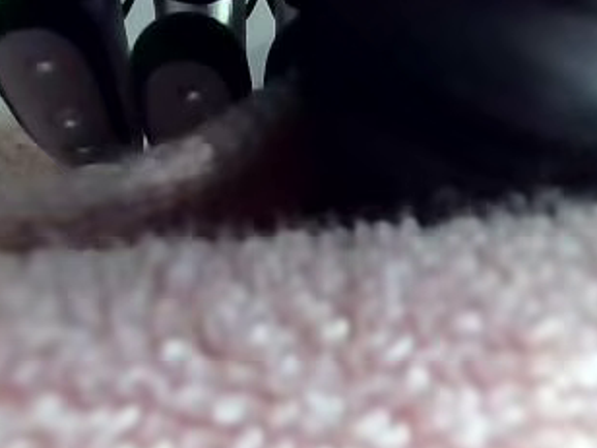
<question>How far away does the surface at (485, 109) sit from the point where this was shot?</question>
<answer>6.4 cm</answer>
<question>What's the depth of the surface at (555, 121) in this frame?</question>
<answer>6.3 cm</answer>
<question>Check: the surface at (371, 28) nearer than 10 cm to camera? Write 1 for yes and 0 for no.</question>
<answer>1</answer>
